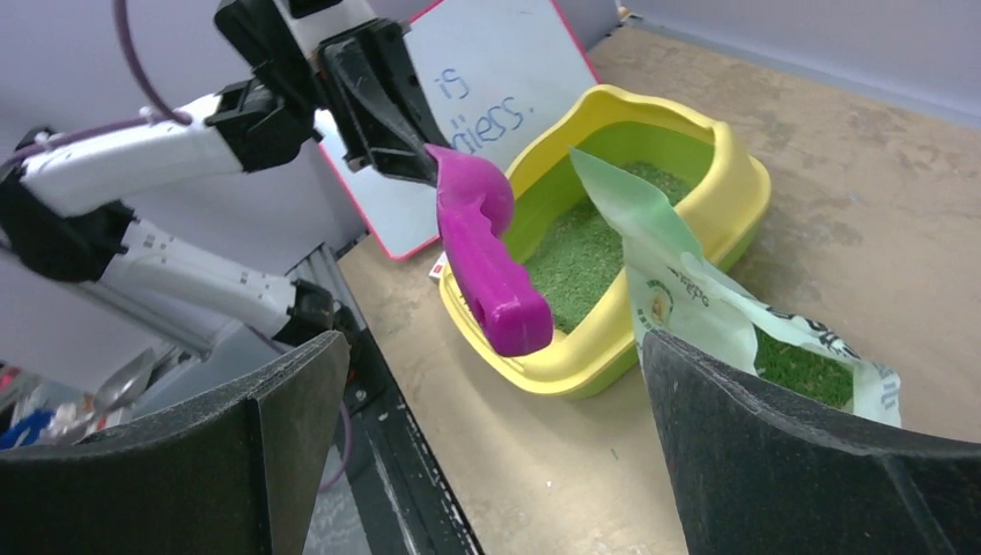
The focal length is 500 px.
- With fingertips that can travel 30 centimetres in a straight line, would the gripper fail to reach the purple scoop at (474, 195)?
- No.
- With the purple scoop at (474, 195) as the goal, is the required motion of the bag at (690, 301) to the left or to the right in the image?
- Left.
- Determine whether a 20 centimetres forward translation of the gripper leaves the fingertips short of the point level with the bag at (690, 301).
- No.
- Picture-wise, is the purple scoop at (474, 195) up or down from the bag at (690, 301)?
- Up.
